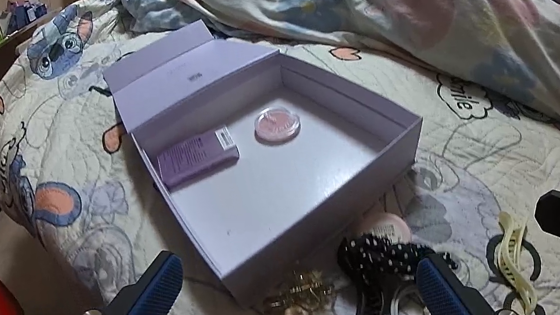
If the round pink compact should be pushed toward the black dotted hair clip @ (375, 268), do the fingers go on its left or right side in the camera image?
Left
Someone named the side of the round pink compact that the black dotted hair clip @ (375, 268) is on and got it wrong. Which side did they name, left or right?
Left
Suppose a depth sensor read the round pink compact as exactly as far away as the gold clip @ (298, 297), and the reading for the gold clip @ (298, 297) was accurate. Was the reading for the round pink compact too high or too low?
Too low
